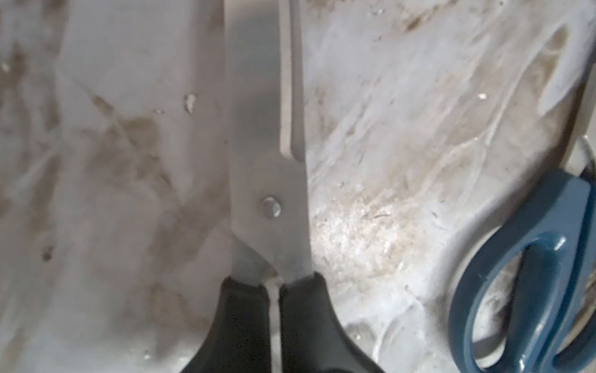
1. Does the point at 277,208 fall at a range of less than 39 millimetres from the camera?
No.
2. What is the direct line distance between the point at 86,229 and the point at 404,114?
About 81 millimetres.
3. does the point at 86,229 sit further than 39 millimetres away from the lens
Yes.
